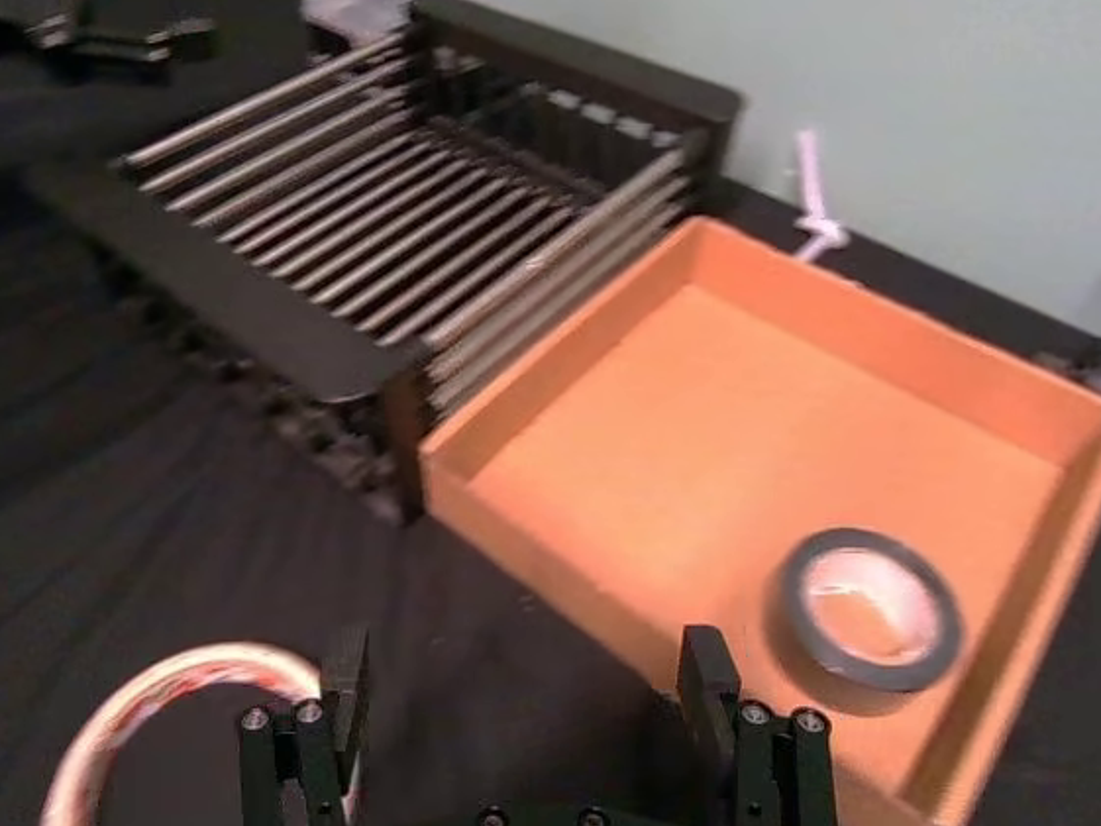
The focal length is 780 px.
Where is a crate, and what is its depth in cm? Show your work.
Location: (352, 240)
Edges: (204, 362), (534, 25)
Span in the image = sqrt((534 - 204)**2 + (362 - 25)**2) = 472 px
Actual span ~ 24.9 cm
Depth = focal length * actual span / span in the image = 780 * 24.9 / 472 = 41.1 cm
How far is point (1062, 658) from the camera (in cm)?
27.3
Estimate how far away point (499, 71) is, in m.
0.436
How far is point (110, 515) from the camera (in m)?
0.320
